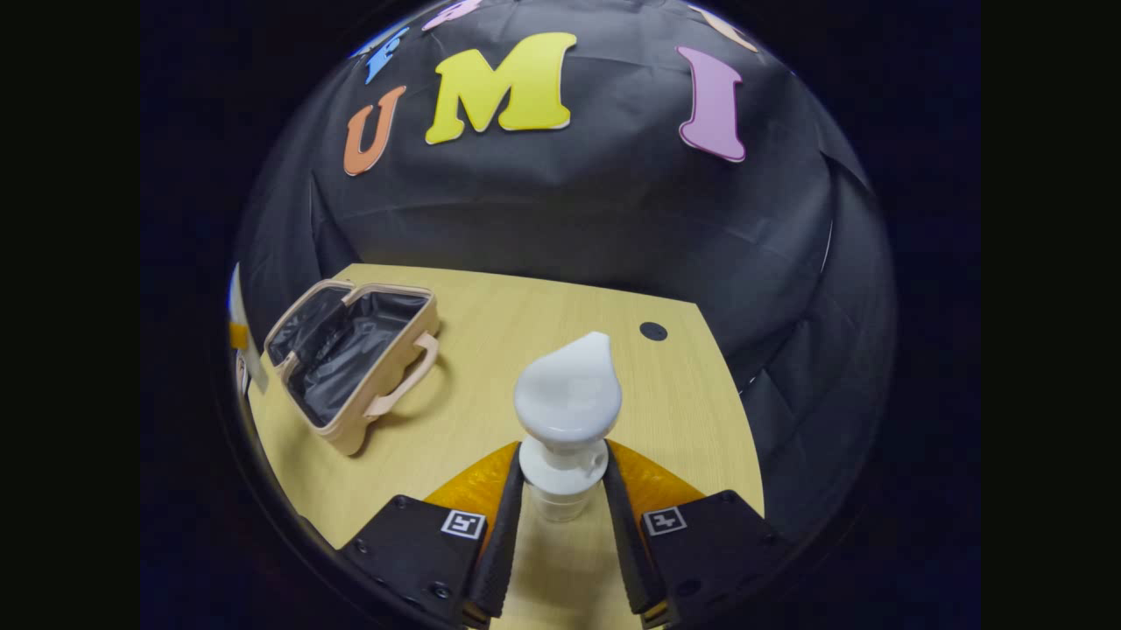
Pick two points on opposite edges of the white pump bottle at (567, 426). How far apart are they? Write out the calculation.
True size ≈ 2.6 cm
Endpoints: (526, 430), (614, 423)
Apparent size = sqrt((614 - 526)^2 + (430 - 423)^2) = 88 px
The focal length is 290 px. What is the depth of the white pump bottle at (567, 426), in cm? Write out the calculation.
Depth = focal length * true size / apparent size = 290 * 2.6 / 88 = 8.6 cm
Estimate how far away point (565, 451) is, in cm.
8.9
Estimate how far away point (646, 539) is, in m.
0.061
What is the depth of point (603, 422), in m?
0.081
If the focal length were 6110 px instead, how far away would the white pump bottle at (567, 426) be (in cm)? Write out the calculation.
Depth = focal length * true size / apparent size = 6110 * 2.6 / 88 = 180.5 cm
